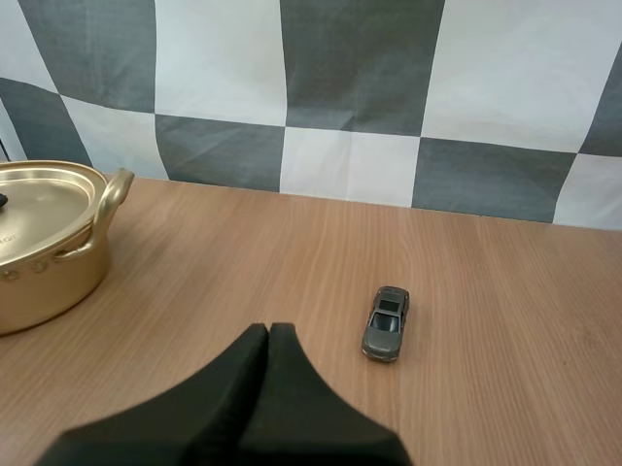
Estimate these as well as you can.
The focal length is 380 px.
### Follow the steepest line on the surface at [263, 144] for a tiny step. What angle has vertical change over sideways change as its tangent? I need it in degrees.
66

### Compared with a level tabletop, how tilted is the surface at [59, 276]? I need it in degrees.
77

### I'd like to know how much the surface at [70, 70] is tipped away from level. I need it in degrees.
87

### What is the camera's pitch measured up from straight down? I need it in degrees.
56

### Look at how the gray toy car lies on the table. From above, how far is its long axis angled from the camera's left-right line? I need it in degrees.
70

